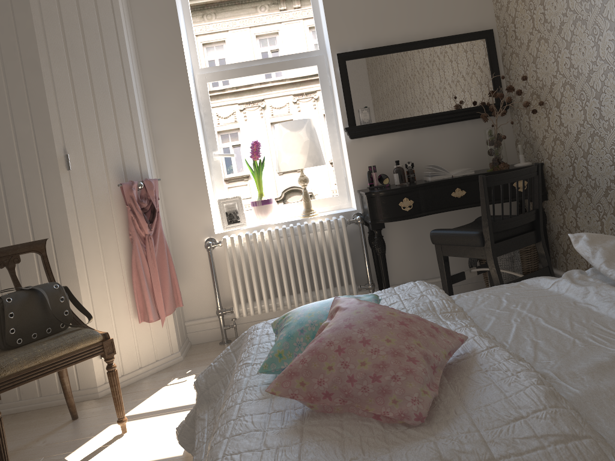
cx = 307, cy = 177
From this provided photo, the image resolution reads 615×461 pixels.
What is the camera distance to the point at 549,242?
10.8 ft

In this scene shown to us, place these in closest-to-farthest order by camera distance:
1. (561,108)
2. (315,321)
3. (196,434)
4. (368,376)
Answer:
(368,376) < (315,321) < (196,434) < (561,108)

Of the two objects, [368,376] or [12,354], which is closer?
[368,376]

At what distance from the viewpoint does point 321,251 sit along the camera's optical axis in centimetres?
352

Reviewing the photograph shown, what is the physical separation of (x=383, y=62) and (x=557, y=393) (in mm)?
2788

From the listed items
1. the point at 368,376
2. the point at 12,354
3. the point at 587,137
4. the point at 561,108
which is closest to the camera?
the point at 368,376

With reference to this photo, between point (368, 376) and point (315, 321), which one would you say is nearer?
point (368, 376)

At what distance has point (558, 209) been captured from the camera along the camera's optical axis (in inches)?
123

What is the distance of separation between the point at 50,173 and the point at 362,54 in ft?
6.62

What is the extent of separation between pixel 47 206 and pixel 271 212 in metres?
1.36

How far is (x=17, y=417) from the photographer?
2734 millimetres

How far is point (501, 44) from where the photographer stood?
351 centimetres

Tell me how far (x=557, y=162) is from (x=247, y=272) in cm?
197

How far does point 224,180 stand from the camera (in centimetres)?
374

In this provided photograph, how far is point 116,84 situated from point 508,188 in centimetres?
238

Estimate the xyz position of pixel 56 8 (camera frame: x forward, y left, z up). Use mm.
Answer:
(2887, 1366, 922)

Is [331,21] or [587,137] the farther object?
[331,21]

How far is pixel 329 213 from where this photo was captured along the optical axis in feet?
11.7

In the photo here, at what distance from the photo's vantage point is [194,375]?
115 inches

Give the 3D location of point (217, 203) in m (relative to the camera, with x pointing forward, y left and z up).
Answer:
(3.53, 0.60, -0.18)

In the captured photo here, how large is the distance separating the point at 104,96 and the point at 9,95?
1.57 ft

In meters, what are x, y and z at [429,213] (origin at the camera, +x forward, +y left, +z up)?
(3.14, -0.72, -0.22)

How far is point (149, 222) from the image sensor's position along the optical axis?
10.1 feet
